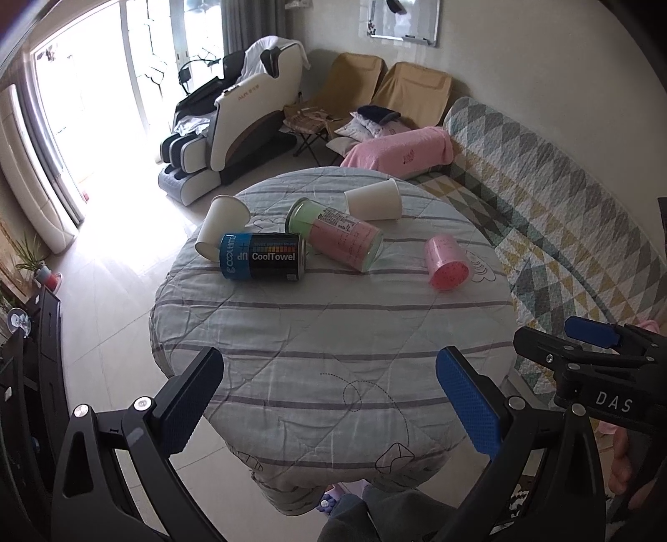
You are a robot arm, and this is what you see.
Q: Depth-wise, the pink cup at [446, 263] or the massage chair at [234, 125]: which comes first?
A: The pink cup.
Q: I want the one farther from the camera, the surface at [293, 304] or the surface at [428, 186].
A: The surface at [428, 186].
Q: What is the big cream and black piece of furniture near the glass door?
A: It is a massage chair.
Q: whats closer to the camera the pink-and-green canister at [336, 234] or the surface at [522, 374]
A: The pink-and-green canister at [336, 234].
Q: Check whether the distance from the camera to the white paper cup at [375, 200] is below 60 centimeters. Answer yes or no.
A: Yes.
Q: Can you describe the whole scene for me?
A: A cloth-covered round table stands in a bright living room, with a few cups and cylindrical containers on it. Around it are a patterned sofa, some chairs and a massage chair near a sunlit glass door. The black jaws of a gripper reach in from the bottom of the view.
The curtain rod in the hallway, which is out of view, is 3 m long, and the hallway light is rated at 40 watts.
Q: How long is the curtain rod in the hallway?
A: 3 m
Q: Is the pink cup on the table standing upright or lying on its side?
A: Lying on its side
